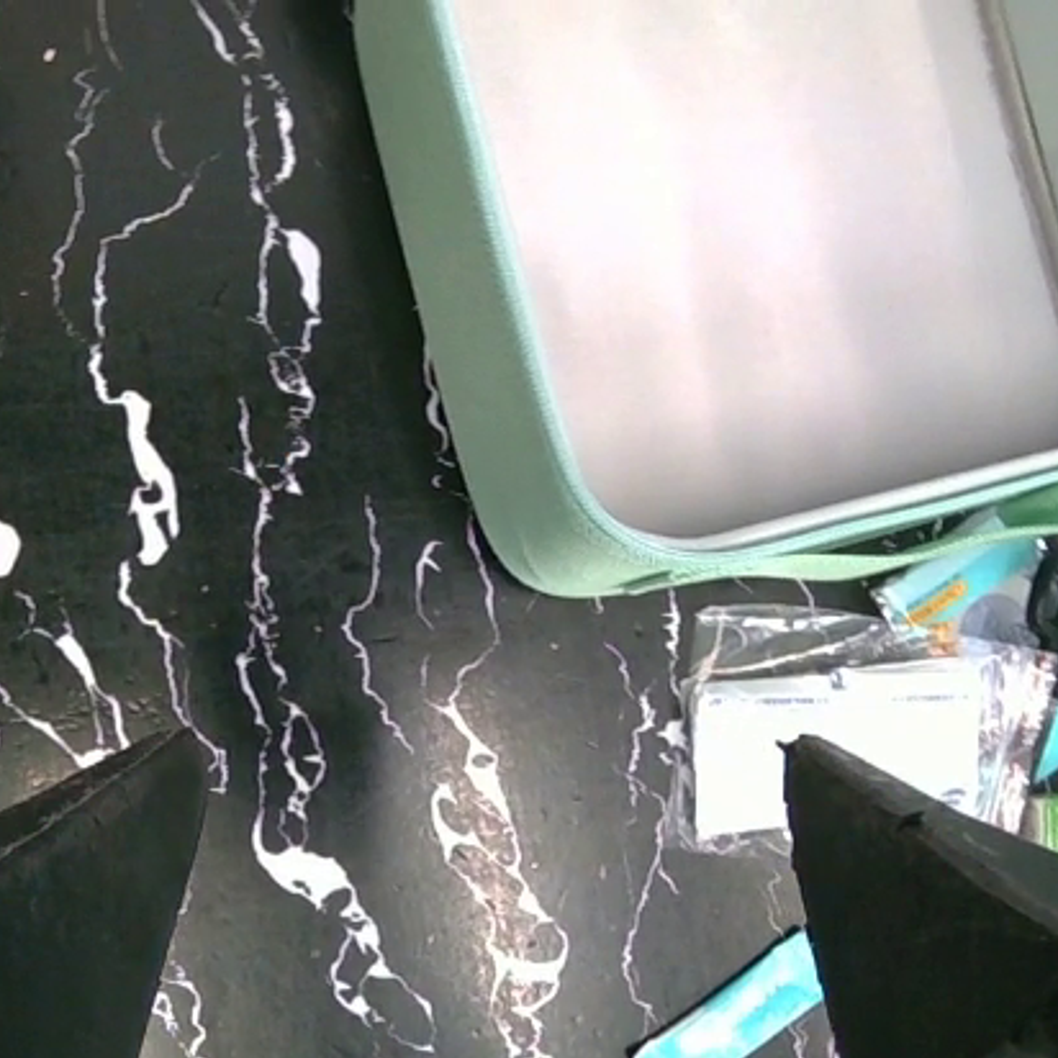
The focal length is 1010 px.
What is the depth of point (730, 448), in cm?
33.8
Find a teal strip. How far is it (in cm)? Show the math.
Pixel: (740, 1020)
Endpoints: (712, 993), (755, 1051)
Size in the image = √((755 − 712)² + (1051 − 993)²) = 72 px
Physical size ≈ 2.5 cm
Depth = focal length × physical size / size in the image = 1010 × 2.5 / 72 = 35.1 cm
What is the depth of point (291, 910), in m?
0.301
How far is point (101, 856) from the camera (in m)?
0.112
